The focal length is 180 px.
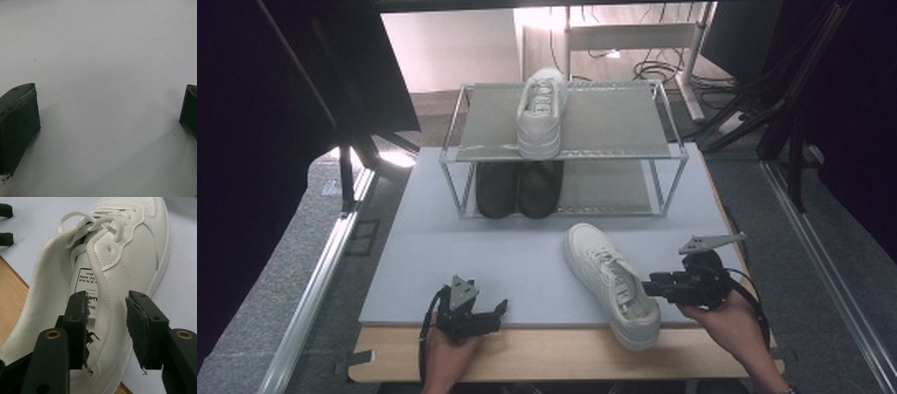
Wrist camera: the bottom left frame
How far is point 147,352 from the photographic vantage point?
78 millimetres

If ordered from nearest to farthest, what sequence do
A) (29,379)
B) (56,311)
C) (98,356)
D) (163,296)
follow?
1. (29,379)
2. (98,356)
3. (56,311)
4. (163,296)

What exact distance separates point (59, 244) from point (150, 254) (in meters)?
0.086

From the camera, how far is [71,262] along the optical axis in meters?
0.179

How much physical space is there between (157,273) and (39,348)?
0.154 meters

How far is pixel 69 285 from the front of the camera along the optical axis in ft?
0.596

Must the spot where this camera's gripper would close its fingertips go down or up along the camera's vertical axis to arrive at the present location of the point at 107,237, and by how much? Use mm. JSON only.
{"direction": "up", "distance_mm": 55}

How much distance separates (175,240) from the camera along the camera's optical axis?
23.2cm

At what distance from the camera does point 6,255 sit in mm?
306

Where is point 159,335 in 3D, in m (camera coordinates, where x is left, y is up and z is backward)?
(-0.026, -0.017, -0.076)

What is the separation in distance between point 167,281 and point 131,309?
0.436ft

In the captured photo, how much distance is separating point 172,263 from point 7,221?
322 millimetres

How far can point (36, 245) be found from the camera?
0.299 metres

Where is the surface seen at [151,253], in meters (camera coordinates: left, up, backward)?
(-0.051, 0.041, -0.174)

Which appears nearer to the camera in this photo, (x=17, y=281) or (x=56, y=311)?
(x=56, y=311)

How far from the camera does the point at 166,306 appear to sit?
0.651 ft

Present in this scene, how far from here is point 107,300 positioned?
0.115 metres

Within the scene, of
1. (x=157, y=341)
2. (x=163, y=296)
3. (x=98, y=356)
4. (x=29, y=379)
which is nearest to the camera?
(x=29, y=379)

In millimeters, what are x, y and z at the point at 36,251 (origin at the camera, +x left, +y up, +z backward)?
(103, 73, -291)

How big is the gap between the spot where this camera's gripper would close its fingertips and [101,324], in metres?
0.011

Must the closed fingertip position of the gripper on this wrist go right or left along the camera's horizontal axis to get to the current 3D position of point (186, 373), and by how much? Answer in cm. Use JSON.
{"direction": "right", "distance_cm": 2.3}

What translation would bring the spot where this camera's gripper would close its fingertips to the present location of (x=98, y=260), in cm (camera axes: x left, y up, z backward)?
(0.5, 3.4, -1.7)

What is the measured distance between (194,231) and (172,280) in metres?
0.076

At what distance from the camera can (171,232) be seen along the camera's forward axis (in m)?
0.238

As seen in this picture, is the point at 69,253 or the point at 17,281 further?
the point at 17,281

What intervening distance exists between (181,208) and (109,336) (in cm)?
22.1

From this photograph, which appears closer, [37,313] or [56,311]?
[37,313]
